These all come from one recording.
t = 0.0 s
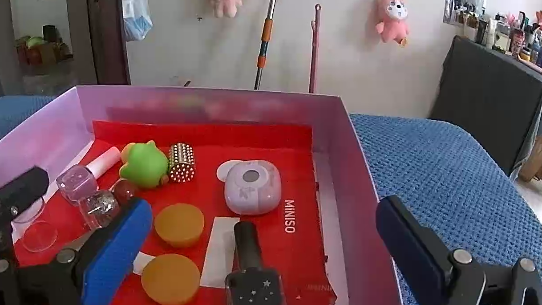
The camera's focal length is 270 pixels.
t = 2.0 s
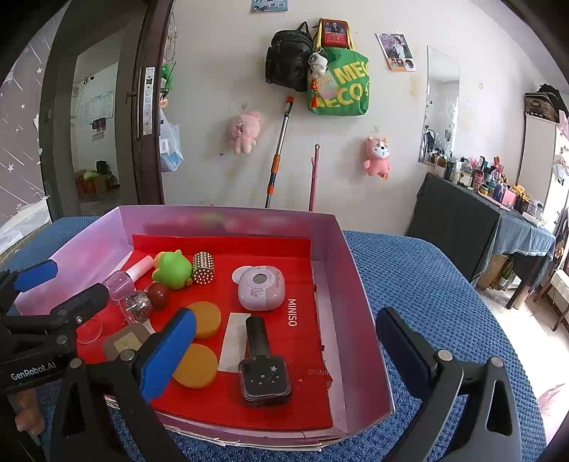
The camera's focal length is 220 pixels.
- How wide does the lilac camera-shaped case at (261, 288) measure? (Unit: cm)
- 4.6 cm
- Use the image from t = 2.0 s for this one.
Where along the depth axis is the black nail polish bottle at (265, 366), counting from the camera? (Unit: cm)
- 13.5 cm
